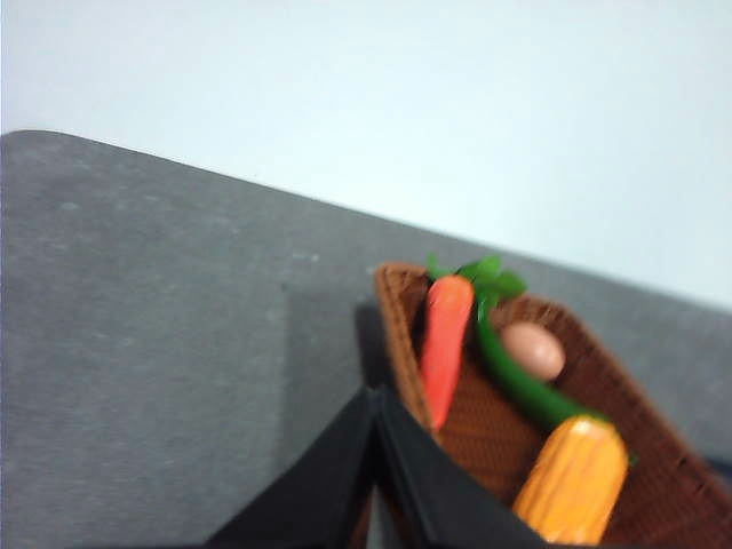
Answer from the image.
Query: Bucketing x into two bins where bin 0 is the right half, which does the pinkish egg seen at (533,348) fall in, column 1 or column 0?
Result: column 0
Query: Assuming identical actual sizes, which would cover more pixels: the pinkish egg seen at (533,348) or the orange-yellow corn seen at (571,479)?
Result: the orange-yellow corn
Query: If someone meant to list the orange-yellow corn seen at (571,479) and the red-orange carrot seen at (444,343) from right to left but mistakenly went left to right, which would they name first, the orange-yellow corn seen at (571,479) or the red-orange carrot seen at (444,343)?
Result: the red-orange carrot
Query: If the photo were a map with north at the top, would the pinkish egg seen at (533,348) be north of the orange-yellow corn seen at (571,479)?
Result: yes
Query: A person stands across from the camera looking straight at it. To that person, is the red-orange carrot seen at (444,343) on the left or right side of the orange-yellow corn seen at (571,479)?
Result: right
